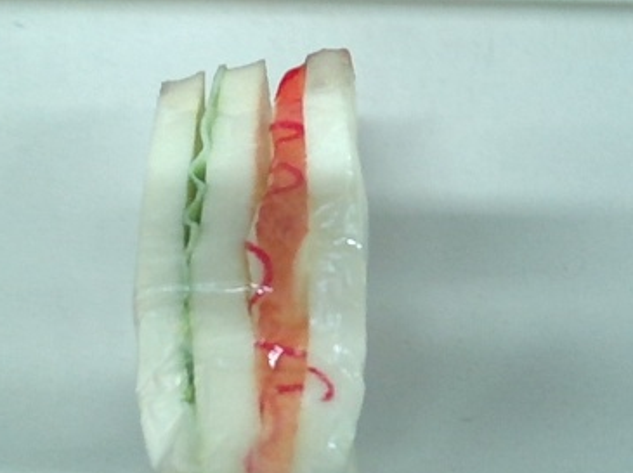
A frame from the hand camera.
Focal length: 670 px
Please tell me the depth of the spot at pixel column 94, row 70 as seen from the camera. 0.251 metres.
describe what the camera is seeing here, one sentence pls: A shiny sandwich with white bread layers and green and red-orange fillings sits against a plain pale grey surface.
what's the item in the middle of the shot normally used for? It's normally used as food, eaten as a snack or light meal.
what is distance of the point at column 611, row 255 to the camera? 0.274 metres.
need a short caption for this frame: Layered sandwich on a pale surface
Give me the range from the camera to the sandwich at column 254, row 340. 0.117 metres.
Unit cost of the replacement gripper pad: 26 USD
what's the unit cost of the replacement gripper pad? 26 USD
